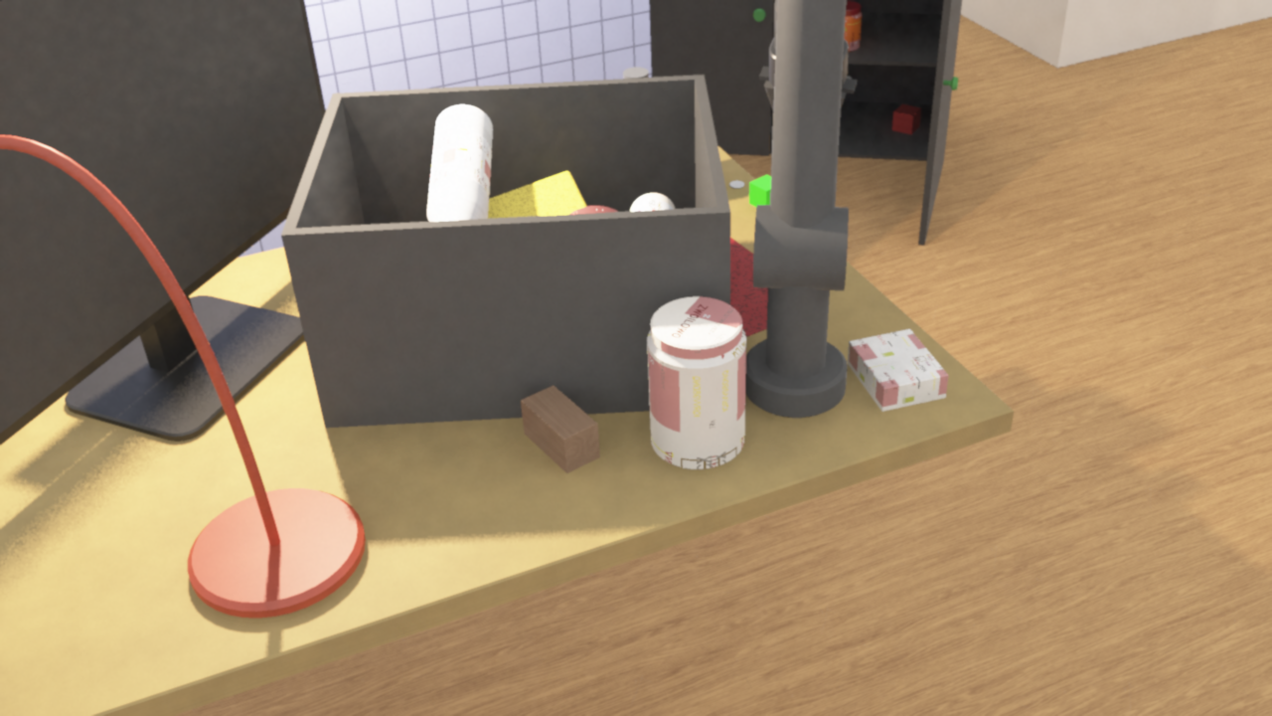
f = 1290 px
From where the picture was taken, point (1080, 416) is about 2.28 meters away.
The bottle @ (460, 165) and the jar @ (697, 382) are 0.35 meters apart.
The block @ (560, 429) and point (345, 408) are 0.23 meters apart.
